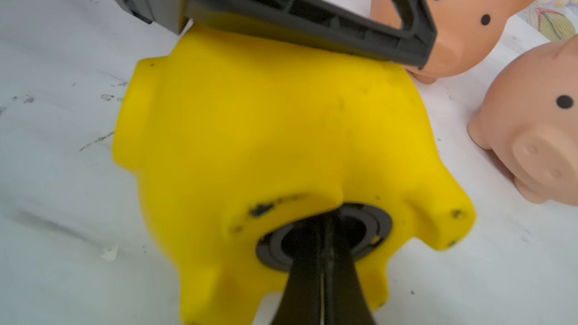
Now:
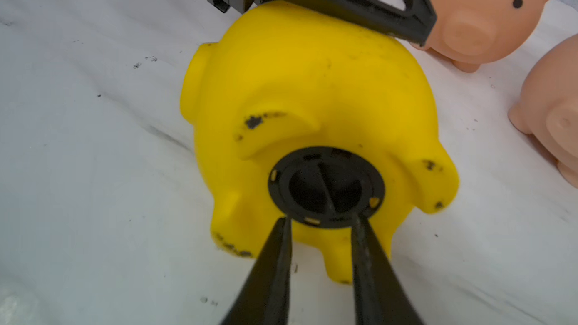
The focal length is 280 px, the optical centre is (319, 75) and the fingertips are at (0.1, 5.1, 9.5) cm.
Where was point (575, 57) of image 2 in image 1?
[540, 78]
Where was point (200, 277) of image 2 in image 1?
out of view
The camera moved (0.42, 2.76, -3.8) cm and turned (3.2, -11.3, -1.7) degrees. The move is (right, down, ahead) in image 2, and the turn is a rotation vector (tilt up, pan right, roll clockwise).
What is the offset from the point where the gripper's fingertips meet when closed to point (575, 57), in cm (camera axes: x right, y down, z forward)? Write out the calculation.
Same point in image 1: (540, 78)
Lens distortion: small
With the camera's turn undone = (540, 78) rotated by (-3.2, 11.3, 1.7) degrees = (648, 105)
Parallax in x = 648 - 575 = 73 px
Pixels from centre = 648 - 319 = 329 px
Depth = (focal length · move right - pixels from centre · move ahead) / parallax = (280 · 0.42 - 329 · (-3.8)) / 73 = (117.6 - (-1250.2)) / 73 = 1367.8 / 73 = 18.7 cm
Right of the camera ≈ 17.2 cm
Down from the camera ≈ -1.1 cm
Offset = (right, down, depth) - fingertips = (17.2, -1.1, 18.7) - (0.1, 5.1, 9.5) = (17.1, -6.2, 9.2) cm
Between the fingers? no
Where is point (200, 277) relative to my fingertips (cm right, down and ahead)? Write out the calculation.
Same point in image 1: out of view, so can't triangulate
Depth by eye ≈ 13.3 cm
Right of the camera ≈ -5.7 cm
Down from the camera ≈ 9.0 cm
Offset = (right, down, depth) - fingertips = (-5.7, 9.0, 13.3) - (0.1, 5.1, 9.5) = (-5.8, 3.9, 3.8) cm
Between the fingers? no
